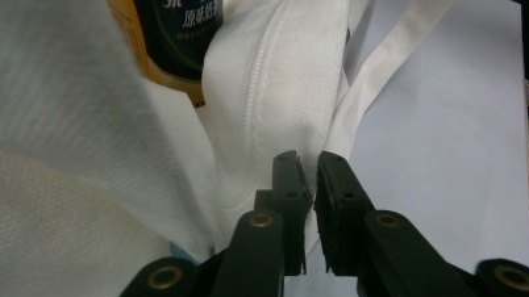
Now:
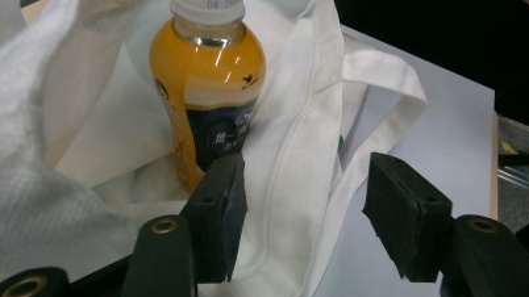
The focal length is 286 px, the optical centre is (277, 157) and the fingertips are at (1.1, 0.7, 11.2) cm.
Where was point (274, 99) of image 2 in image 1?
out of view
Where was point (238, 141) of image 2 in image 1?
[206, 20]
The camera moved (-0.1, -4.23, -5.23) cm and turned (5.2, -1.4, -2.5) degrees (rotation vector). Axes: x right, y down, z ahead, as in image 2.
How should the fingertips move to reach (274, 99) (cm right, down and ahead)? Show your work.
In image 1: out of view, so can't triangulate
Depth by eye: about 22.5 cm
Right of the camera = (x - centre x) * depth / focal length = (274 - 277) * 22.5 / 286 = -0.2 cm
Down from the camera = (y - centre y) * depth / focal length = (99 - 157) * 22.5 / 286 = -4.6 cm
From the fingertips = (right, down, depth) - fingertips = (-0.2, -4.6, 22.5) - (1.1, 0.7, 11.2) = (-1.3, -5.3, 11.3) cm
Would closing now pinch that exact spot? no
